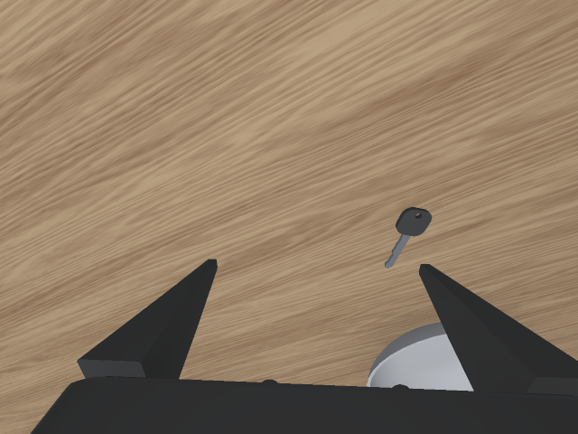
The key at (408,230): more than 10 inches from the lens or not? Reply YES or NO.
NO.

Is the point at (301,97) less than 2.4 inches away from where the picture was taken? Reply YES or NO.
NO.

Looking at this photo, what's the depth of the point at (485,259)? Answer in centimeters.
19.4 centimeters.

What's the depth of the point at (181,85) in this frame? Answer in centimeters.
12.7 centimeters.

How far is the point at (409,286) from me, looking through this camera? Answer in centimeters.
20.8 centimeters.

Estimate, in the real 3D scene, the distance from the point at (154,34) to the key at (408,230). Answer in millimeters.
171 millimeters.

